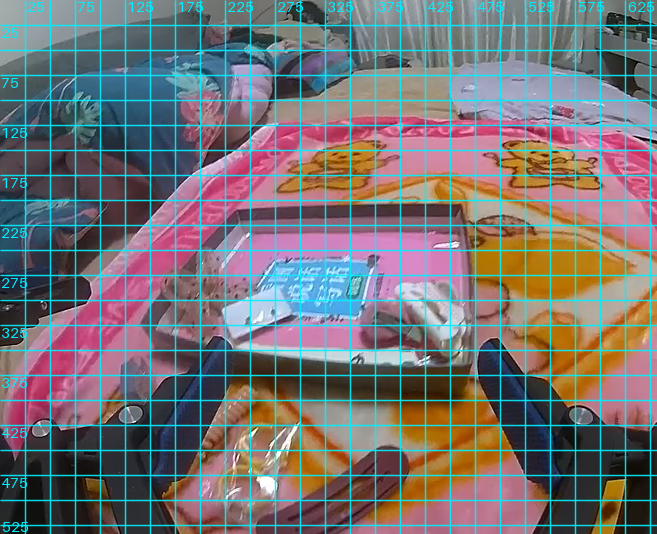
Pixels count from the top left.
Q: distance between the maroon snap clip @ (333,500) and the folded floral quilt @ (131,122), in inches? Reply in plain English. About 24.7 inches apart.
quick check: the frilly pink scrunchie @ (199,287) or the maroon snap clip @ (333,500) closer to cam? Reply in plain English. The maroon snap clip.
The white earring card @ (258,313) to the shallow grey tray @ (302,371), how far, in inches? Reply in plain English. ~3.7 inches
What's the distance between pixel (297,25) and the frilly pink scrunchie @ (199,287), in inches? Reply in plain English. approx 95.8 inches
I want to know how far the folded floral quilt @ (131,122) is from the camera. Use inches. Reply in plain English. About 20.2 inches from the camera.
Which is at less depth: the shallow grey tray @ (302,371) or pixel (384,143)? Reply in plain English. The shallow grey tray @ (302,371) is closest.
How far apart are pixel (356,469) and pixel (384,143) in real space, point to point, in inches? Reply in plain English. Around 24.0 inches, point to point.
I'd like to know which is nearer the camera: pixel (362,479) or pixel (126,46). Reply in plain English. Pretty sure it's pixel (362,479).
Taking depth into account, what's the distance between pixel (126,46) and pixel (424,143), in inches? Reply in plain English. Best guess: 65.0 inches.
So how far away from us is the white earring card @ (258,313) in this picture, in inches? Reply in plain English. About 13.1 inches.
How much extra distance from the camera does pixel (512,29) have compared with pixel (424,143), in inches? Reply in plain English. Looks like 50.2 inches.
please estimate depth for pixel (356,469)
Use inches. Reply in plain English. 7.9 inches.
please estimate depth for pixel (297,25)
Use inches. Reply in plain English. 81.2 inches from the camera.
